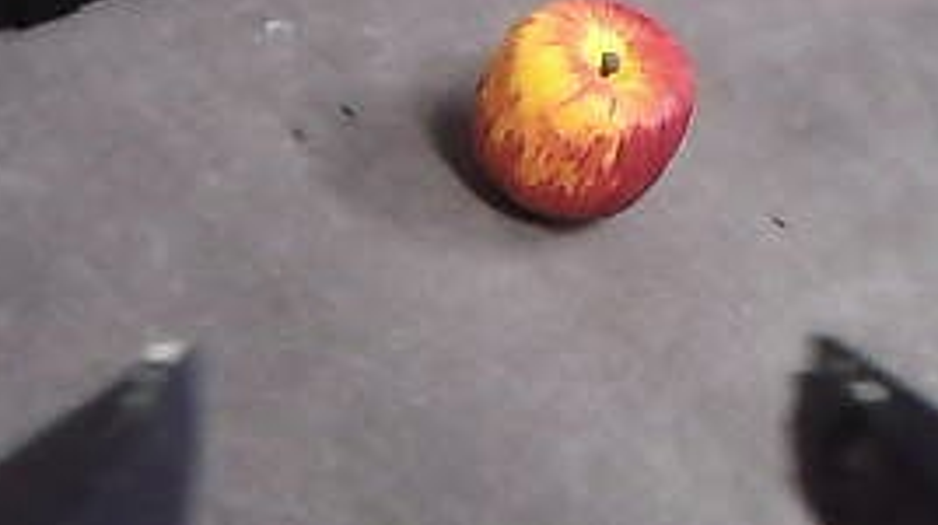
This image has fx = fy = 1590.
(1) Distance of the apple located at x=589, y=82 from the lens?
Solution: 20.3 in.
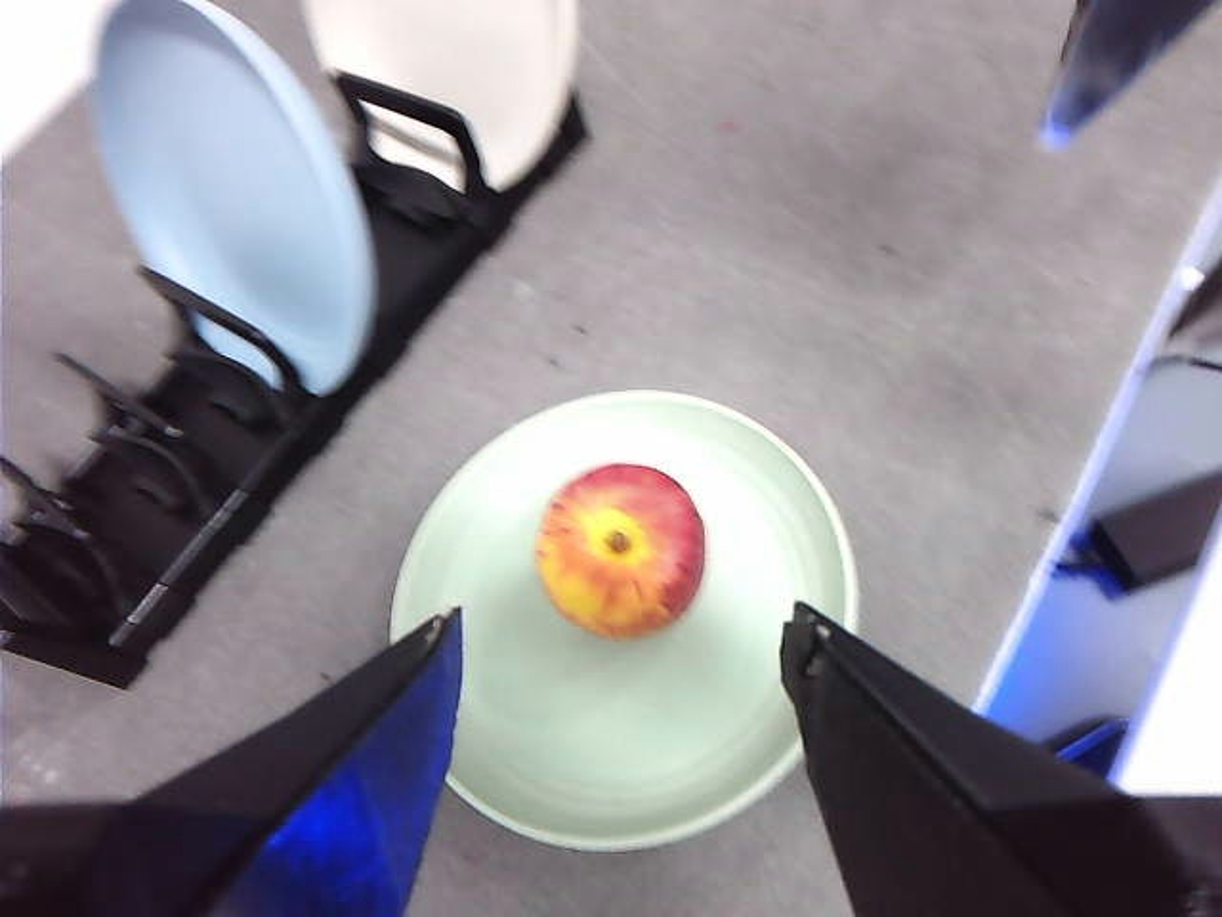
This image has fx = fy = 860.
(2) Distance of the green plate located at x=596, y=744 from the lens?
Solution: 14.5 in.
